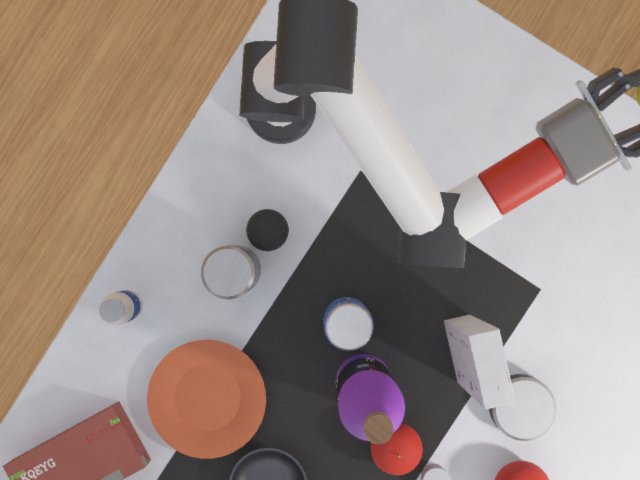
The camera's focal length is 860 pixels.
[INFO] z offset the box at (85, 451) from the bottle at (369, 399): 7.5 inches
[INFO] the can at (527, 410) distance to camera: 44.9 inches
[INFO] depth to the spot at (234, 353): 45.8 inches
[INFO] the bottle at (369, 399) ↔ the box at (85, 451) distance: 16.6 inches
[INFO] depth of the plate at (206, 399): 46.1 inches
